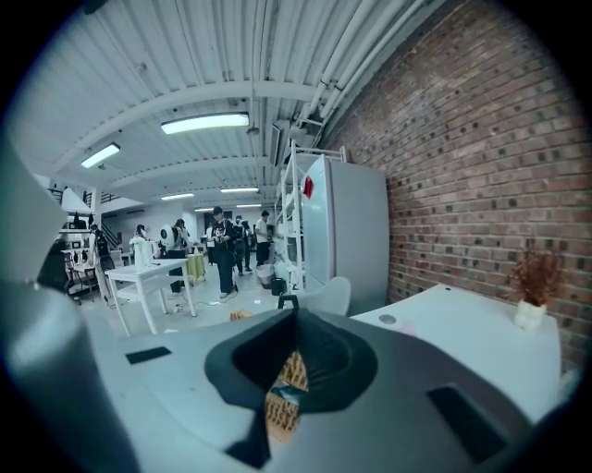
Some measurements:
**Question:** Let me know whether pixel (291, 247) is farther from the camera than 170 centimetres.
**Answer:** Yes.

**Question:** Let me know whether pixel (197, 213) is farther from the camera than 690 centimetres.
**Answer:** No.

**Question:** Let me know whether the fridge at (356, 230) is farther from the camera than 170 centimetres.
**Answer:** No.

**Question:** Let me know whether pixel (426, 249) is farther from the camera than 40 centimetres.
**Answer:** Yes.

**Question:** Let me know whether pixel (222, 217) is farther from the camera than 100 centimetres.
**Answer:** Yes.

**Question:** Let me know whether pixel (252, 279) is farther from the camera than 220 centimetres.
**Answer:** Yes.

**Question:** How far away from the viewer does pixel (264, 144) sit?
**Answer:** 271 centimetres.

